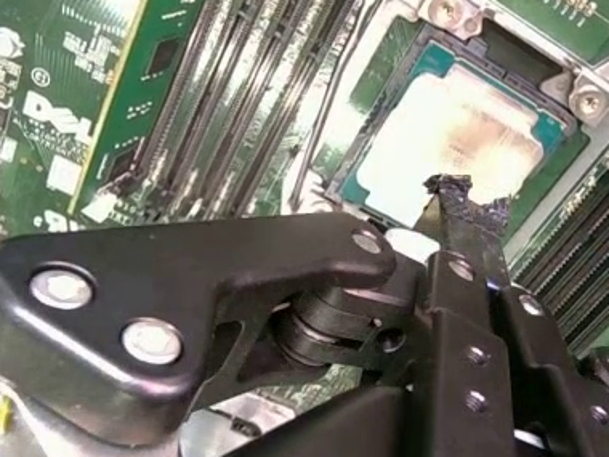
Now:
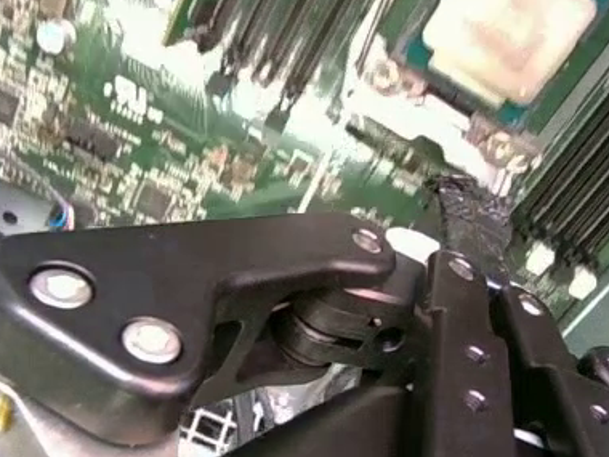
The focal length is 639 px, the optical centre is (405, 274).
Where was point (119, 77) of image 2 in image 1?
[48, 211]
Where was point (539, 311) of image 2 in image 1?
on the gripper
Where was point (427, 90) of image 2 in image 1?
hidden
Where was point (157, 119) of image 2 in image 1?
hidden
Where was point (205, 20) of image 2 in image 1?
[124, 168]
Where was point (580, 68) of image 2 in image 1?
[533, 199]
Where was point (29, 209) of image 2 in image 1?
out of view
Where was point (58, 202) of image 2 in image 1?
out of view
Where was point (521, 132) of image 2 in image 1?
hidden
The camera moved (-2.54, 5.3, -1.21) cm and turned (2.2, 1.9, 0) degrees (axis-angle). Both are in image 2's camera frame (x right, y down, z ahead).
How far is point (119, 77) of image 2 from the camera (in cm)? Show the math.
Match in image 1: (48, 211)
Lens distortion: small
Without the rotation = (48, 211) rotated by (-2.2, -1.9, 0) degrees = (21, 235)
Parallax in y = 235 - 77 = 158 px
Pixels from centre = 235 - 274 = -39 px
Depth = (focal length * move down - pixels from centre * move ahead) / parallax = (639 * 5.3 - (-39) * (-1.21)) / 158 = (3386.7 - 47.19) / 158 = 3339.51 / 158 = 21.1 cm
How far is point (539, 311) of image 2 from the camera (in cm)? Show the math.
Match in image 1: it moves with the camera, so can't triangulate
Estimated depth ≈ 13.0 cm
